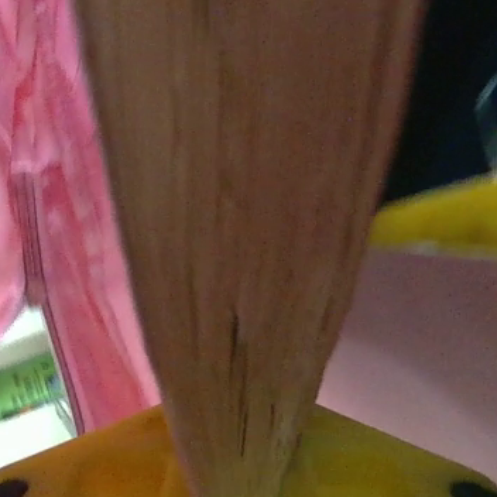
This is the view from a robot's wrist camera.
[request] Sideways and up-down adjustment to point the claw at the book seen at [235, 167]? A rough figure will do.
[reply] left by 0.00 metres and up by 0.05 metres
